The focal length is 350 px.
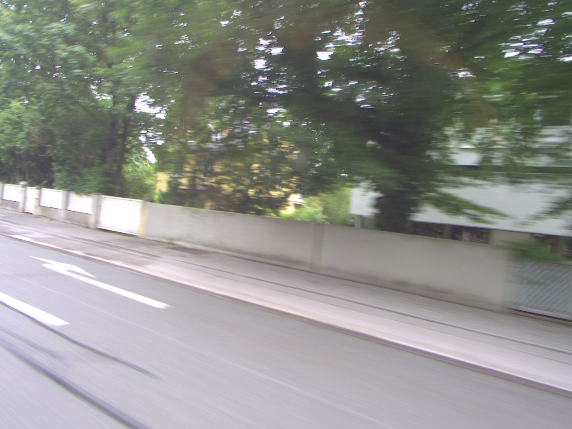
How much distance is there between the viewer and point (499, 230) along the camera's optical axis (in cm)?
1900

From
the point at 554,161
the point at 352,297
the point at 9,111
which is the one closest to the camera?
the point at 554,161

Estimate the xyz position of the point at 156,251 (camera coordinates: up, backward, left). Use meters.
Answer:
(-1.15, -11.24, 4.17)

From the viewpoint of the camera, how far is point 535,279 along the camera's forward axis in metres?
7.96

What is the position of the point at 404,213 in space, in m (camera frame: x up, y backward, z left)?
(0.03, -10.80, -3.59)

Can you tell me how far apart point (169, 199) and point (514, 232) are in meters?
17.3

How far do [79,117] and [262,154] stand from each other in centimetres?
989

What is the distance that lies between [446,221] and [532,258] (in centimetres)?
1122

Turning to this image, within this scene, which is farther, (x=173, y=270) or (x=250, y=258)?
(x=250, y=258)

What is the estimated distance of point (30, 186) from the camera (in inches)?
767

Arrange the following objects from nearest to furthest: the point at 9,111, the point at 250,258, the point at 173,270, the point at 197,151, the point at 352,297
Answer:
the point at 352,297 → the point at 173,270 → the point at 250,258 → the point at 197,151 → the point at 9,111

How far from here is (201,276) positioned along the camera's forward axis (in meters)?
8.39

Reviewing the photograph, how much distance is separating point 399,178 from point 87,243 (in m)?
9.94

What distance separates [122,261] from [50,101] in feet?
31.6

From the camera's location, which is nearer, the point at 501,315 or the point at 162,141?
the point at 501,315

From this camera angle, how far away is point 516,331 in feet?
21.8

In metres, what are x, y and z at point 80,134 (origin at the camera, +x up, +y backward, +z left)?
(3.76, -17.22, 10.16)

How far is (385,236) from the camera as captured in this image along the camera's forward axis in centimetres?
952

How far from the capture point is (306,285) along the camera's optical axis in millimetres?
8470

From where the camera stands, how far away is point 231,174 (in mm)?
14894

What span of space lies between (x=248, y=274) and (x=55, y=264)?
445 cm

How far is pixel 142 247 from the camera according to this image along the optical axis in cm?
1183

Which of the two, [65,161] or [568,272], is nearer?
[568,272]
